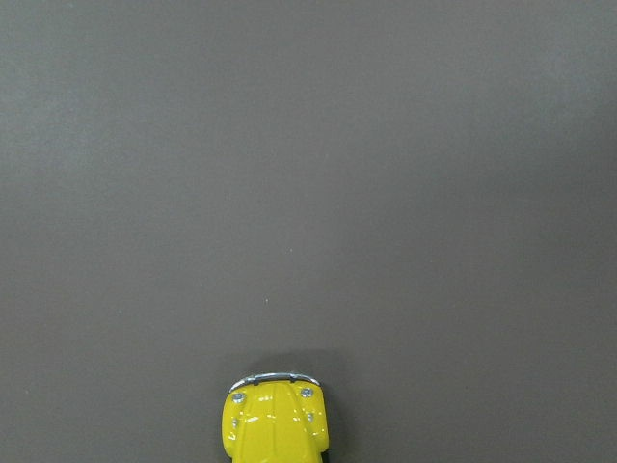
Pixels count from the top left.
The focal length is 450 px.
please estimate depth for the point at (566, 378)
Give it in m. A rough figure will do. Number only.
0.22
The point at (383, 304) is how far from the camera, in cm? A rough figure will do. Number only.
23
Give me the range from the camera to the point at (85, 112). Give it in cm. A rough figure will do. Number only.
24
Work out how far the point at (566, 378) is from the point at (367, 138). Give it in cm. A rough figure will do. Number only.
16
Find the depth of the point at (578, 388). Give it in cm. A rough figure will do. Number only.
22
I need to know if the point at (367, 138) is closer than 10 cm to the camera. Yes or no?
No.
